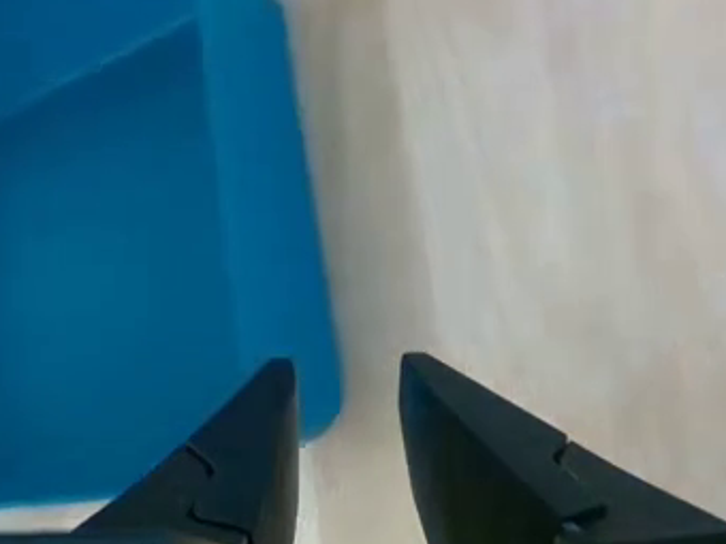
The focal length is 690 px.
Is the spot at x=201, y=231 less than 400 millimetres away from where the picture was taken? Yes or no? Yes.
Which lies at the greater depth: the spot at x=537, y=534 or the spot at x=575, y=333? The spot at x=575, y=333.
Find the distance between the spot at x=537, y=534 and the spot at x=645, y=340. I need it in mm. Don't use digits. One hundred forty-one millimetres.
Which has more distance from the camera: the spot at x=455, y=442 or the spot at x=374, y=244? The spot at x=374, y=244.
